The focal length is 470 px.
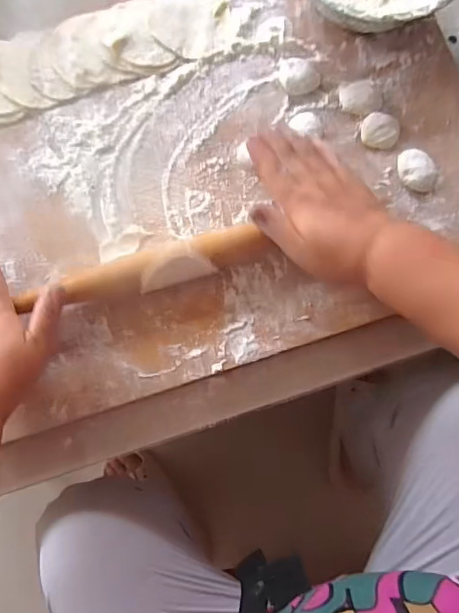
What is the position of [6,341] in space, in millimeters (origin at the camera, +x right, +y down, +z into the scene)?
(-160, 27, 335)

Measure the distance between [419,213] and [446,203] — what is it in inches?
1.00

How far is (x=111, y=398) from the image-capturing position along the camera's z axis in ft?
1.259

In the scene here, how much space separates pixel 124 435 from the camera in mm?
406

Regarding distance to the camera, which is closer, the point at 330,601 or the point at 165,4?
the point at 330,601

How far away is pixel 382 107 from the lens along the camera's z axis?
1.455 ft

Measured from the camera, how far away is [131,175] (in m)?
0.429

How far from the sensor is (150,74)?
445 mm

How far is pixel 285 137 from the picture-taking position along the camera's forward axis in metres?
0.399

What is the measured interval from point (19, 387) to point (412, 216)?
0.348m

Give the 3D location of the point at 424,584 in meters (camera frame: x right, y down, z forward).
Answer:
(0.103, 0.148, 0.235)

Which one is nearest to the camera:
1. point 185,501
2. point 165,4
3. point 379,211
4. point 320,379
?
point 379,211

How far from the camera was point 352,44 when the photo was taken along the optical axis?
45.5cm

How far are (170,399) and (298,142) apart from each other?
0.786 ft

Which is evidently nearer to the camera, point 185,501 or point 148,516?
point 148,516

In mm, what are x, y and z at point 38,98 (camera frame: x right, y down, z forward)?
(-169, -180, 439)

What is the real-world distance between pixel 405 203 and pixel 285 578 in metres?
0.325

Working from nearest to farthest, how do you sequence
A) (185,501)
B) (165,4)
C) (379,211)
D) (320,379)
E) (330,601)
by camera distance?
(330,601)
(379,211)
(320,379)
(165,4)
(185,501)

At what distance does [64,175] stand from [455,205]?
1.122ft

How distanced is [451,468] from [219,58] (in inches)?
16.62

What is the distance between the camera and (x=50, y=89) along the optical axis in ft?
1.445

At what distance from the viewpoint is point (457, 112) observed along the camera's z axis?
1.448 feet

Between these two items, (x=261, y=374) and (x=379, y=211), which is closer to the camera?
(x=379, y=211)
